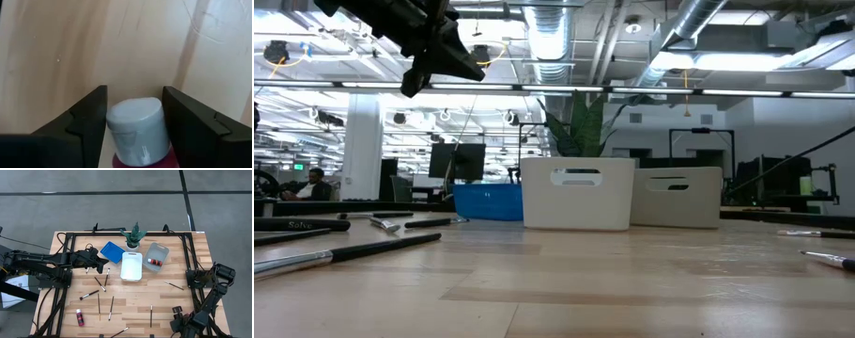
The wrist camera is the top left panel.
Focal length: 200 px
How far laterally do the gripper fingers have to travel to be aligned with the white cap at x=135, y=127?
Close to 0.003 meters left.

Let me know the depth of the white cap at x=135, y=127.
Looks like 0.083 meters.

